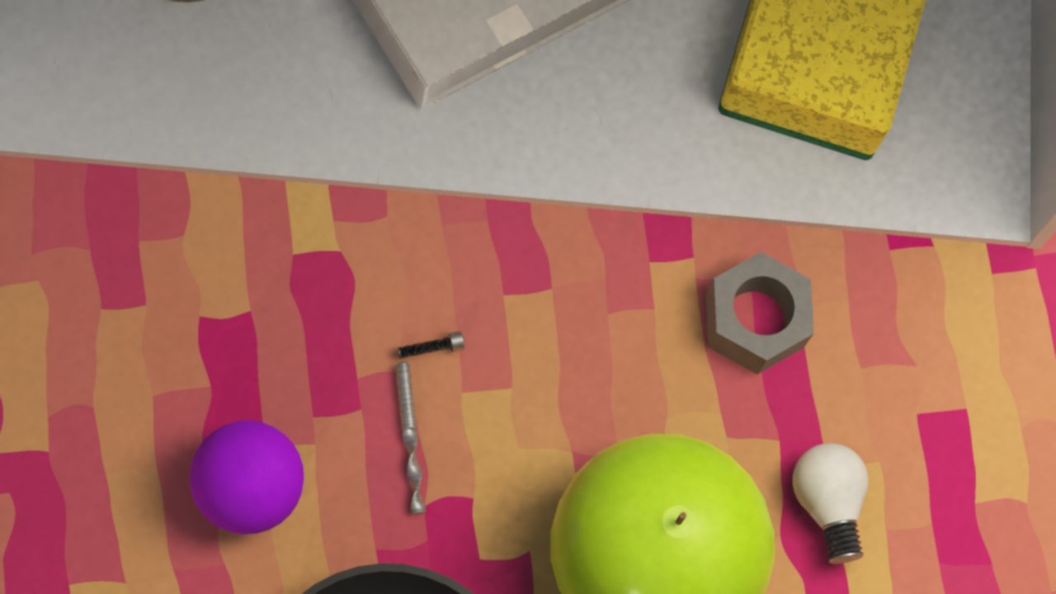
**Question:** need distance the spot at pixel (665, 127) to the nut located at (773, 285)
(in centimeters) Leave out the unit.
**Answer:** 7.9

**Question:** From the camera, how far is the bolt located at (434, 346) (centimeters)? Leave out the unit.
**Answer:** 113.1

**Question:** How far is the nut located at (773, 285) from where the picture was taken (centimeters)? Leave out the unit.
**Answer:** 114.6

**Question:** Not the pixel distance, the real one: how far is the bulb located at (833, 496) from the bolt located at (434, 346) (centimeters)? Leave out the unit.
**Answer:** 16.5

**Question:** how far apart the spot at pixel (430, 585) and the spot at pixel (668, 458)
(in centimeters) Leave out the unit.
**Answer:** 10.3

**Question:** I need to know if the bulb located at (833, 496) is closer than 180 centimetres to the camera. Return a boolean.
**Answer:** True

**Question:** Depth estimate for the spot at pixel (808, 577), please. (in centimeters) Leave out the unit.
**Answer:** 112.5

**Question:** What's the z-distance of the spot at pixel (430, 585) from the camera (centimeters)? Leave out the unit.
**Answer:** 108.3

